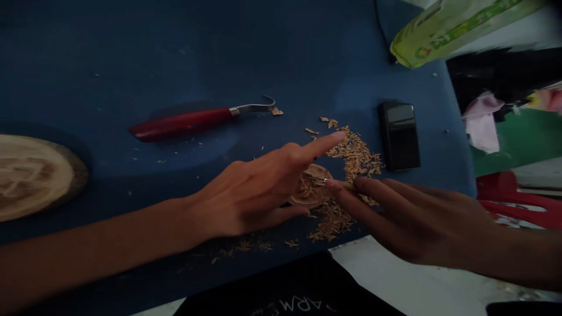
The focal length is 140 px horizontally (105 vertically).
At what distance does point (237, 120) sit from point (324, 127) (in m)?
0.129

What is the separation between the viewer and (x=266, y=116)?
7.33 inches

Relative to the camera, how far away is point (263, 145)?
18.3 cm

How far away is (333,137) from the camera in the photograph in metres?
0.101

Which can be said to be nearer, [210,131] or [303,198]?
[210,131]

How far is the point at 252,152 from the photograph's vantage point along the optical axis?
178 millimetres

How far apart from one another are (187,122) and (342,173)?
0.737 feet

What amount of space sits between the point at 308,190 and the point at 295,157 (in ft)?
0.358

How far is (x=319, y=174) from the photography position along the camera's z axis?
18.6 cm

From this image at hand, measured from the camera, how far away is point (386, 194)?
0.110 metres

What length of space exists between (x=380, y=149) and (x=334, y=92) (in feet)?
0.503

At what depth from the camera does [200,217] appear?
111 millimetres

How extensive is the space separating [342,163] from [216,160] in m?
0.186

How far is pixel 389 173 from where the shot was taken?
25.0 cm

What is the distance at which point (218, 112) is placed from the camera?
14.7 centimetres

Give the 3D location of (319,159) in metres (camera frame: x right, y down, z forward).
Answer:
(0.061, -0.001, 0.205)

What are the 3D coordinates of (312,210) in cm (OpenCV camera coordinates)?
(5.0, 9.8, 19.9)

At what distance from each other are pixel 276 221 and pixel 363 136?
226 millimetres

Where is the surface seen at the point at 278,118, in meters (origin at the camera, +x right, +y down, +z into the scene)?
(0.000, -0.078, 0.191)
